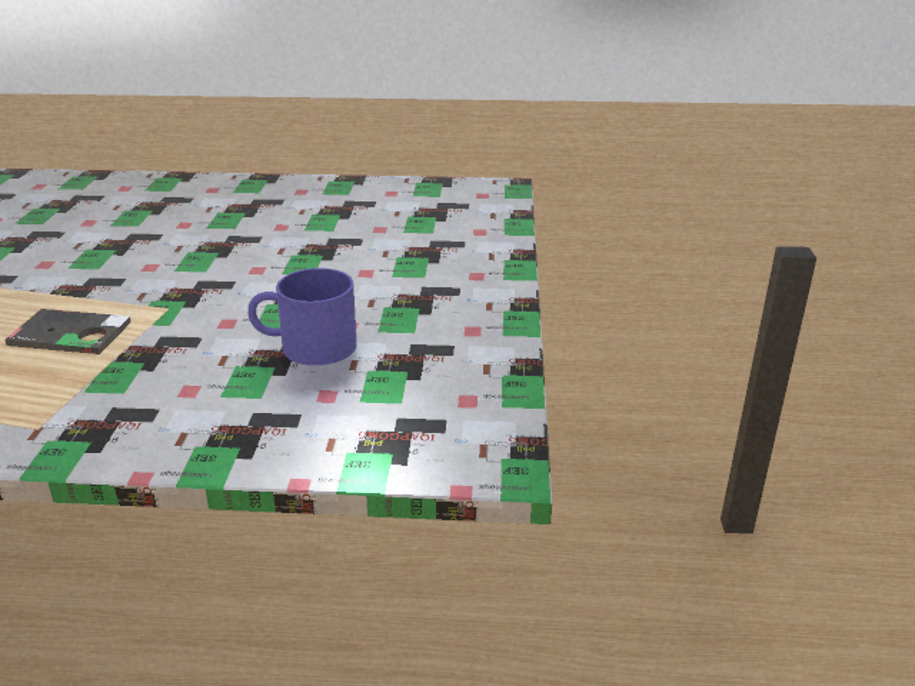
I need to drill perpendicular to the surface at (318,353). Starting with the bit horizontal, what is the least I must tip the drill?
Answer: 0 deg
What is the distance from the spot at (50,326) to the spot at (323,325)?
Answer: 0.355 metres
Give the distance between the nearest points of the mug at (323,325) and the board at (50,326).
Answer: 0.173 metres
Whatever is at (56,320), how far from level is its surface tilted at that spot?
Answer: 0 deg
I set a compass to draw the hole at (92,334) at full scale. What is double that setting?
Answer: 0.033 metres
